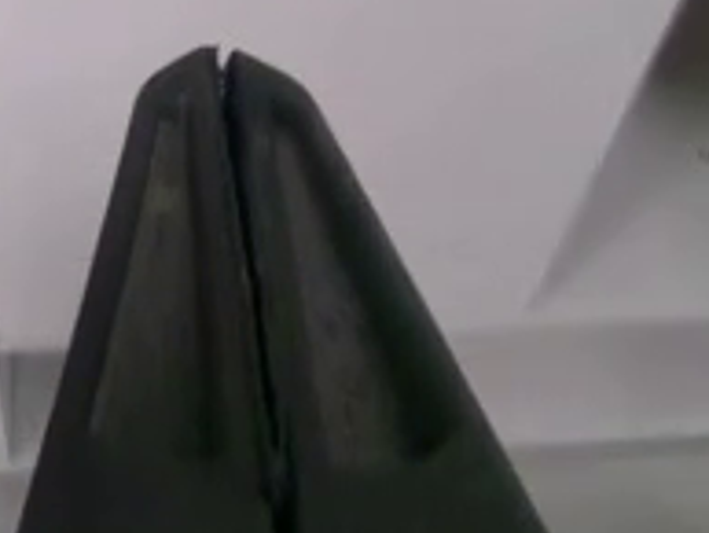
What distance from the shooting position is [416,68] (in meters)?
0.42

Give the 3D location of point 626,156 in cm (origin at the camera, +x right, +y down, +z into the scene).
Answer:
(13.0, -5.6, 62.4)

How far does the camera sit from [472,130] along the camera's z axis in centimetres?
45.7

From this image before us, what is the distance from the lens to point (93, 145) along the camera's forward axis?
42.4cm

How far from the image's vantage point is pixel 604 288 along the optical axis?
0.58 meters

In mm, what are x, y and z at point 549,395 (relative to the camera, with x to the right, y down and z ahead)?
(97, 65, 662)

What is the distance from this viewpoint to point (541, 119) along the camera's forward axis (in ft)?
1.50

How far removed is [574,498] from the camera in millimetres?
671

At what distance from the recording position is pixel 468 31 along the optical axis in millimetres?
415

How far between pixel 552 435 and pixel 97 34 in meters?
0.36

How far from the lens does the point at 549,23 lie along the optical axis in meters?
0.42

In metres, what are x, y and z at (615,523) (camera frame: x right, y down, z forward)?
(0.129, 0.130, 0.667)

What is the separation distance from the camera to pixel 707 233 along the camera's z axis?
1.995ft
